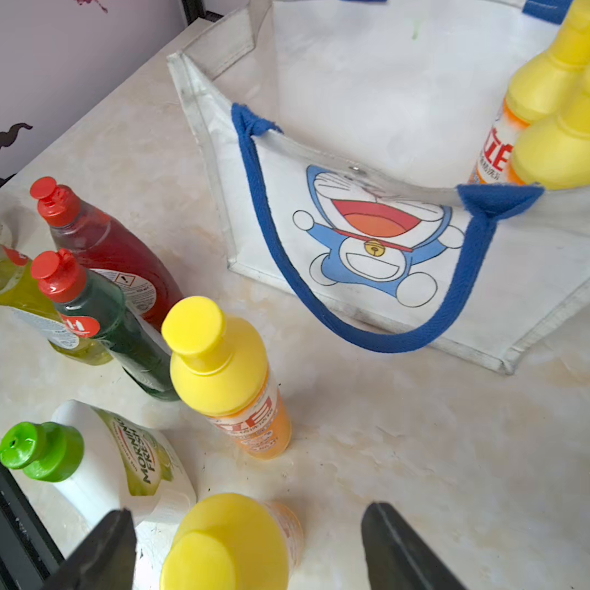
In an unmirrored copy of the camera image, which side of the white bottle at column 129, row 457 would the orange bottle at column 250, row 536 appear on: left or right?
Right

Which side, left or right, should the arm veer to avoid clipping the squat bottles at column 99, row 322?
Right

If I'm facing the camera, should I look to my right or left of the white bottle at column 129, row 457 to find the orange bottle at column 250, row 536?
Left

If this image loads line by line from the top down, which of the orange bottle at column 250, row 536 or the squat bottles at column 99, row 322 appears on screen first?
The squat bottles

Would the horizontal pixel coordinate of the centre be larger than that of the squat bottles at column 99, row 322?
Yes

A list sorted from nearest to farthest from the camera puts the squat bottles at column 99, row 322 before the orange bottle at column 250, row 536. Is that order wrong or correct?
Wrong

